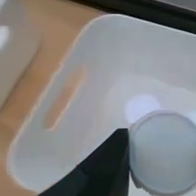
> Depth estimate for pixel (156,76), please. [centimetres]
Approximately 28.1 centimetres.
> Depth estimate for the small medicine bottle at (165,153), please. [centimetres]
Approximately 9.2 centimetres.
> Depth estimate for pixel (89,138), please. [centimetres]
Approximately 27.7 centimetres.
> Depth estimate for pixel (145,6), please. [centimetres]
Approximately 30.6 centimetres.
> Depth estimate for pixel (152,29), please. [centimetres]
Approximately 22.1 centimetres.
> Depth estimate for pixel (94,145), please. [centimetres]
Approximately 27.4 centimetres.
